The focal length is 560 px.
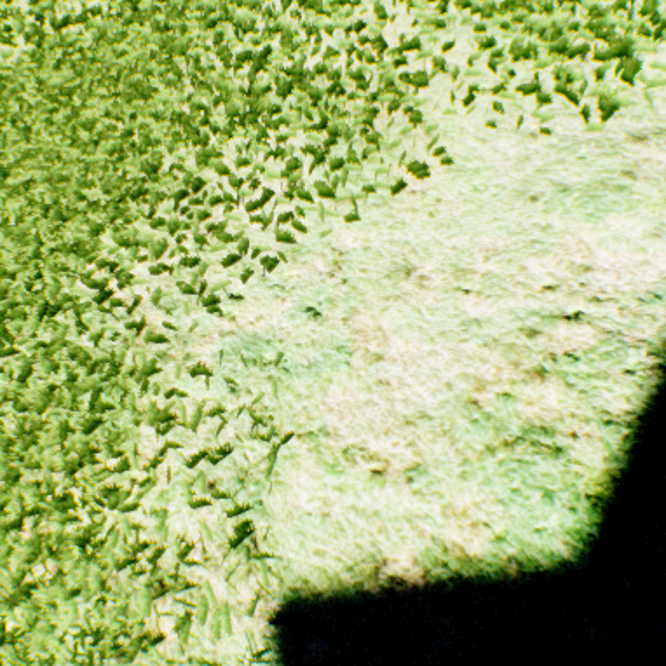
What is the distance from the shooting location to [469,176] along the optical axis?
3134mm

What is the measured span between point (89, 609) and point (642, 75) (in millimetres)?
3823

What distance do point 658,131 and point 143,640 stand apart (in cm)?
348

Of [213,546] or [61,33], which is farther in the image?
[61,33]

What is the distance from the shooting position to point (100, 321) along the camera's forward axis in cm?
307

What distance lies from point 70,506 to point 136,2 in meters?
4.62

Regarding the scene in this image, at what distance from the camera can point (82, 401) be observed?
9.07 feet

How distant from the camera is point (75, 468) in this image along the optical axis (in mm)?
2591

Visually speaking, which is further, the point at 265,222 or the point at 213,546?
the point at 265,222

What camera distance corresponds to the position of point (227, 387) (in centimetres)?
272

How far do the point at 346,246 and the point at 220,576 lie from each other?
5.66 feet

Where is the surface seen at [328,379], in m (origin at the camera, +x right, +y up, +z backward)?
(-0.03, -0.21, -2.66)

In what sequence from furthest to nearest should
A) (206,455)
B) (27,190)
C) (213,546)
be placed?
(27,190) > (206,455) > (213,546)

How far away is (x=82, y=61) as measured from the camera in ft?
14.7

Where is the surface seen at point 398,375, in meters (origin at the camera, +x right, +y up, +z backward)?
(0.28, -0.19, -2.61)

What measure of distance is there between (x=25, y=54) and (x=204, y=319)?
12.5 ft

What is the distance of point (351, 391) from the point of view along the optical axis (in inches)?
103

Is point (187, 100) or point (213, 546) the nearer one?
point (213, 546)

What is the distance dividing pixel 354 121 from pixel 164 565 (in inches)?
106

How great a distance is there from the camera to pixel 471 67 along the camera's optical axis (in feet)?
11.7

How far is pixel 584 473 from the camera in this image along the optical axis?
2.29 meters

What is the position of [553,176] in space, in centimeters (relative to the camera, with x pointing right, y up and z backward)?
(112, 82, -304)

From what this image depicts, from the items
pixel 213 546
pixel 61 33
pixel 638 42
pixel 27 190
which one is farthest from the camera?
pixel 61 33
